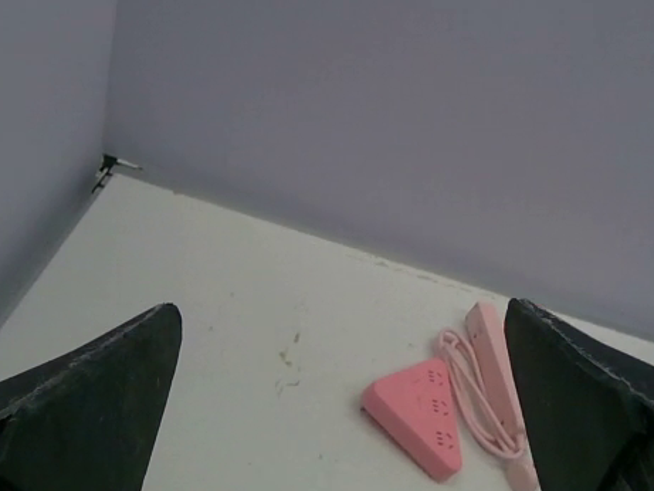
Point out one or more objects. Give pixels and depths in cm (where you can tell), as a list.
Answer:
- pink bar strip [494,341]
- pink triangular socket block [430,412]: 65.0 cm

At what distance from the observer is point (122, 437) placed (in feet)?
0.381

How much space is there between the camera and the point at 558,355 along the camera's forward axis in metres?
0.108

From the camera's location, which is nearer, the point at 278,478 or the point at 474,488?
the point at 278,478

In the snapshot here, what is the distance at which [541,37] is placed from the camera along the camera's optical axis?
0.659 metres

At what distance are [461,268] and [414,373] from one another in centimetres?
29.4

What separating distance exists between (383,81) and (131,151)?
0.393 meters

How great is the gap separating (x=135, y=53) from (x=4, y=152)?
24.7cm

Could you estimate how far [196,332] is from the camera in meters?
0.673

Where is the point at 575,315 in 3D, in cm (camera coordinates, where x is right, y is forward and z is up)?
(44.2, 95.6, -12.6)

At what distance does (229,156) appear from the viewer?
2.718ft

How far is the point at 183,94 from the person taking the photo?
0.771 meters

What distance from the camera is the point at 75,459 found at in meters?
0.098

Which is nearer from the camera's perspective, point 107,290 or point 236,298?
point 107,290

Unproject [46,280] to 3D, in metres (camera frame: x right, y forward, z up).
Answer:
(-0.322, 0.665, -0.039)

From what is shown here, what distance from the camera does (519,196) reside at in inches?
32.10

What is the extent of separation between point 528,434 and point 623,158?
2.456ft

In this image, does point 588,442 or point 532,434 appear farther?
point 532,434
